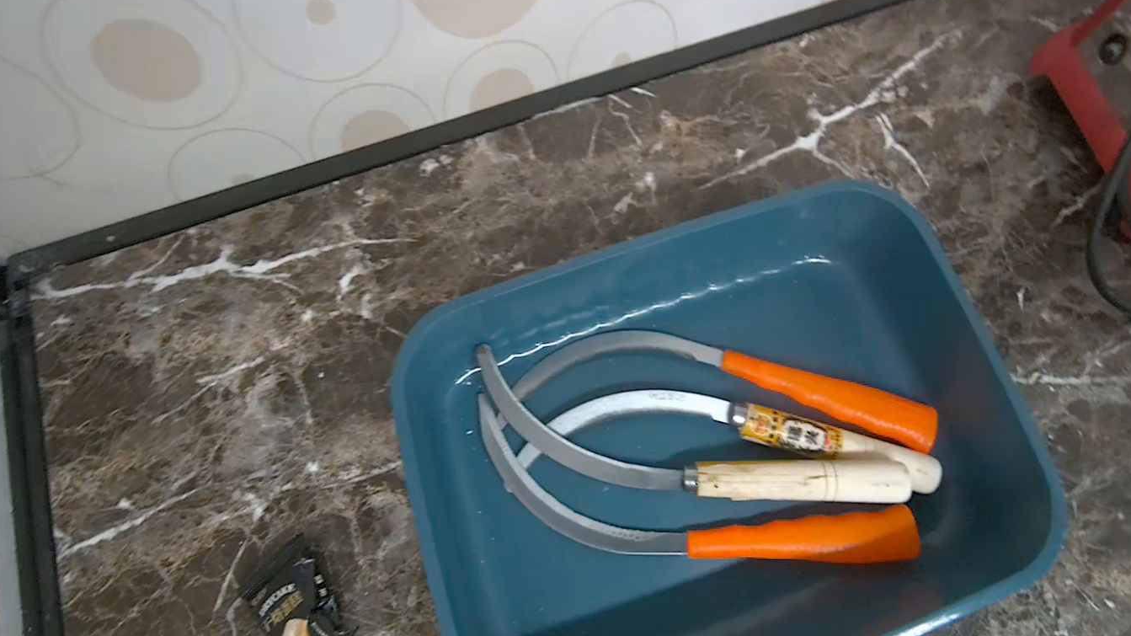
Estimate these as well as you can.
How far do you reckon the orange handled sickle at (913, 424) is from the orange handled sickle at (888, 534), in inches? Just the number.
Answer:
2.8
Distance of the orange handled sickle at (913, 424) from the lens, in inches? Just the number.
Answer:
14.8
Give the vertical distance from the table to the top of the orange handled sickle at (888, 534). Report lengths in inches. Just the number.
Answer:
1.0
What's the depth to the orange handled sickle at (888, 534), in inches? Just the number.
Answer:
14.0
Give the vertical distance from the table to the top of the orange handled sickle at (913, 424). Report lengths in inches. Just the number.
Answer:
1.0
